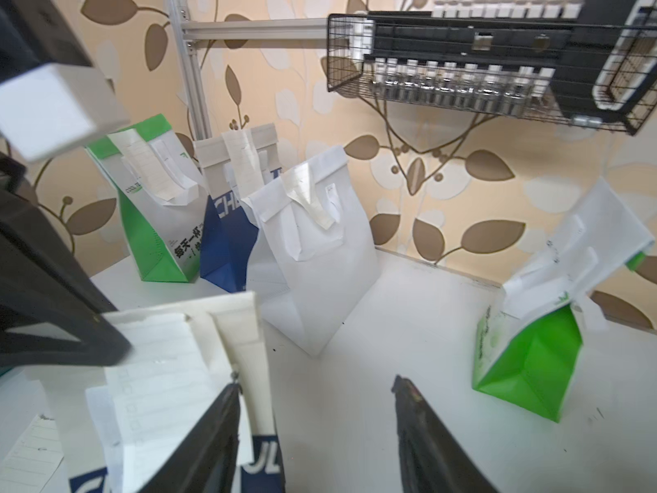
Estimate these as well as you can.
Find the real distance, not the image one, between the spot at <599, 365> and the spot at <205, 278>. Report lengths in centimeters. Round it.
68 centimeters
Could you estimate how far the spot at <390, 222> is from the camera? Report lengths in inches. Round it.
26 inches
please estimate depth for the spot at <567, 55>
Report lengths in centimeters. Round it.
30 centimeters
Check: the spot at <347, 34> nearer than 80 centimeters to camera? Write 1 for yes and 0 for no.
1
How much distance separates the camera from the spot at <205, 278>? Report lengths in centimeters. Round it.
56 centimeters
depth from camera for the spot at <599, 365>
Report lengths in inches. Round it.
18 inches
